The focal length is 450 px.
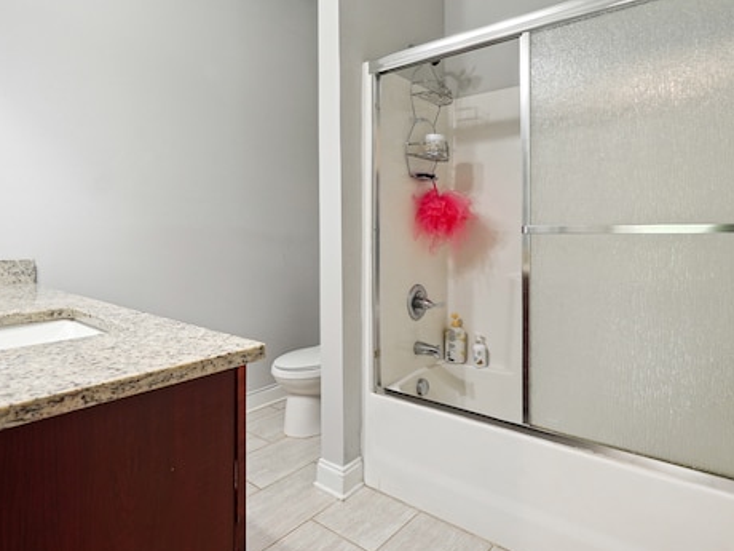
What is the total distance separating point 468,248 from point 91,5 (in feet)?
6.81

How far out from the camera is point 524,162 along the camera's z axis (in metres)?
1.56

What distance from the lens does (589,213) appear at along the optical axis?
1511 mm

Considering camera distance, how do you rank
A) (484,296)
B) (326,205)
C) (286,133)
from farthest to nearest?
(286,133), (484,296), (326,205)

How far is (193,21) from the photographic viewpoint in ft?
7.42

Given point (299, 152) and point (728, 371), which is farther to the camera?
point (299, 152)

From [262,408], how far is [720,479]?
7.13 ft

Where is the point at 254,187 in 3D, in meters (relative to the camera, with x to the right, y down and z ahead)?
(-0.66, -0.52, 2.64)

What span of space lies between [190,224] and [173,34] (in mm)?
950

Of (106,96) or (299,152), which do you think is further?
(299,152)

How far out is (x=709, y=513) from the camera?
1228mm

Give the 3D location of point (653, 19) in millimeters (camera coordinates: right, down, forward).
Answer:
(872, -779, 1338)

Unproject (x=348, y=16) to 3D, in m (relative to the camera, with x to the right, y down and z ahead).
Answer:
(-0.08, -1.06, 1.79)

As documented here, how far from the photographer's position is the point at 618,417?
1468 mm

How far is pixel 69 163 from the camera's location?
1.89 meters

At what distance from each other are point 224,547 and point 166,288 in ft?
5.41

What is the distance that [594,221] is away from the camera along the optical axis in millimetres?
1500

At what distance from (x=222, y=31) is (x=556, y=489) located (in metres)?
2.60

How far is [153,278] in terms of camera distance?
2.21 m

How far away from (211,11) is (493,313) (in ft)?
7.14

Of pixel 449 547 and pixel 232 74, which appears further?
pixel 232 74

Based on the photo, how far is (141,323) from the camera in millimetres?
1053

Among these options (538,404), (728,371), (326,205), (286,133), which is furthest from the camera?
(286,133)
